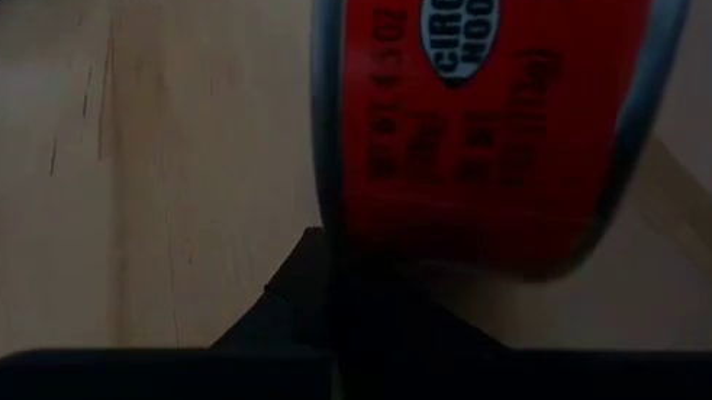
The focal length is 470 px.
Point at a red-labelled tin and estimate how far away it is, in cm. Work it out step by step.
Pixel: (499, 13)
Endpoints: (312, 94), (661, 94)
Span in pixels = 661 - 312 = 349 px
Actual span ≈ 4.4 cm
Distance from the camera = focal length * actual span / span in pixels = 470 * 4.4 / 349 = 5.9 cm
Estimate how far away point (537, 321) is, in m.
0.094
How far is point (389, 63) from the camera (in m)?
0.062
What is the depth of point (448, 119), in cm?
6.2
